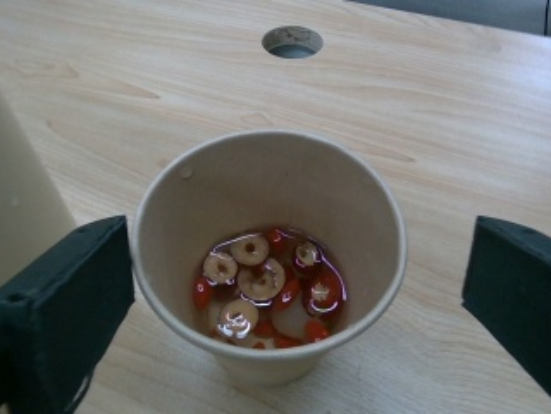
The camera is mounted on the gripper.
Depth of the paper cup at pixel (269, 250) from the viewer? Roughly 14.7 centimeters.
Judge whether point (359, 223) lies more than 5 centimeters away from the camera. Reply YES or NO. YES.
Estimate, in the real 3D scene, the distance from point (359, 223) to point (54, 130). Roughly 21.5 centimeters.
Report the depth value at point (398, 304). Roughly 17.4 centimeters.
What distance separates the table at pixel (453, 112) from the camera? Roughly 25.6 centimeters.
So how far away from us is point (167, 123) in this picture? Roughly 24.6 centimeters.
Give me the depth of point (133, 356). Roughly 15.7 centimeters.
